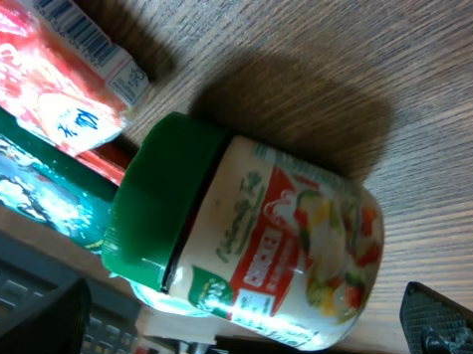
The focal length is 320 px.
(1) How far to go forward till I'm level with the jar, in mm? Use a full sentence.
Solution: Counting only the direction the gripper points, the jar is ahead of the jaw tips by 11 mm.
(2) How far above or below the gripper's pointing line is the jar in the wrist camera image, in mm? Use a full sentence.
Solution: In the gripper frame, the vertical correction needed to align with the jar is 15 mm up.
